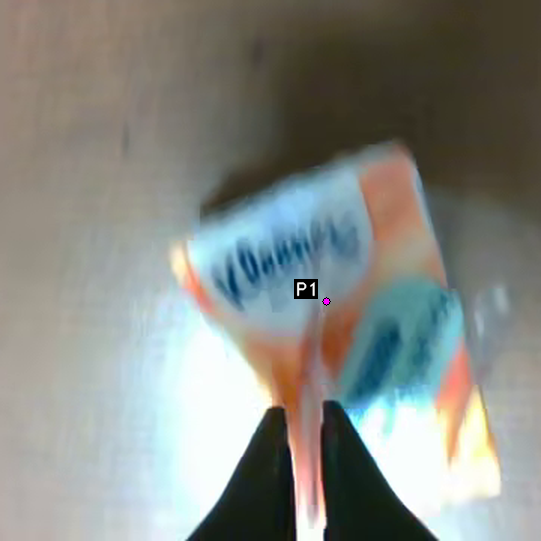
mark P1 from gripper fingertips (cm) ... 3
